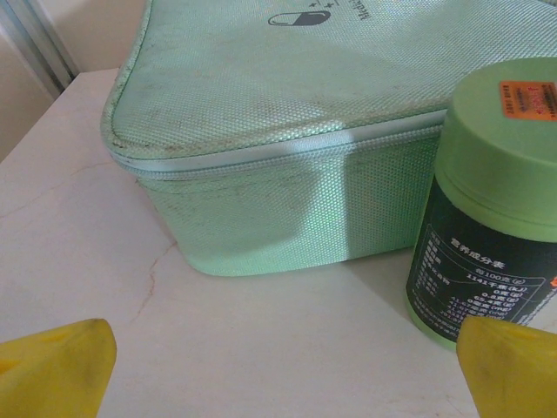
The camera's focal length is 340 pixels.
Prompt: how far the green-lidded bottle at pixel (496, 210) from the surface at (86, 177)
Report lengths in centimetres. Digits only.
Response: 28.4

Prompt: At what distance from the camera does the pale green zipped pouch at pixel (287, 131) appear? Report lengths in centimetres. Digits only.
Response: 12.0

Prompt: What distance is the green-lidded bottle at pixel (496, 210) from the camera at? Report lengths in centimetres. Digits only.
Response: 9.0

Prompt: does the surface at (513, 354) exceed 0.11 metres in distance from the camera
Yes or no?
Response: no

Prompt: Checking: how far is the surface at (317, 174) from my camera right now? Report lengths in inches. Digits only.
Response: 5.1

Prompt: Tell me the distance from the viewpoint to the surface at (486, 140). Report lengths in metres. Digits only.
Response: 0.083

